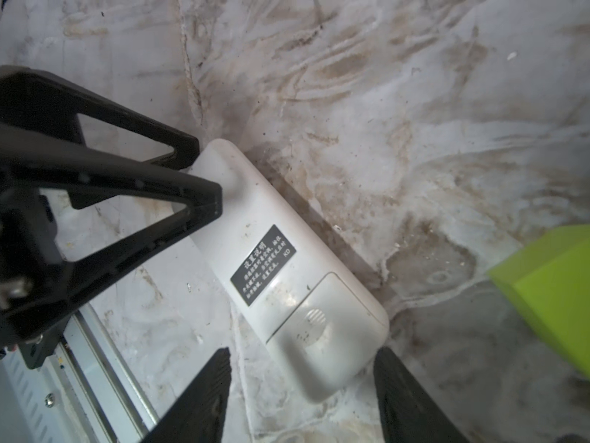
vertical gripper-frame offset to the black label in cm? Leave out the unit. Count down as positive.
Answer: -2
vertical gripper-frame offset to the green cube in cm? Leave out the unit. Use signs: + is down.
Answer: -4
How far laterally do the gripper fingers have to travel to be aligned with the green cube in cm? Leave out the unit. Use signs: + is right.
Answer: 8
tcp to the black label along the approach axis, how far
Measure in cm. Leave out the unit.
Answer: 4
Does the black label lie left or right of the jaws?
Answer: left
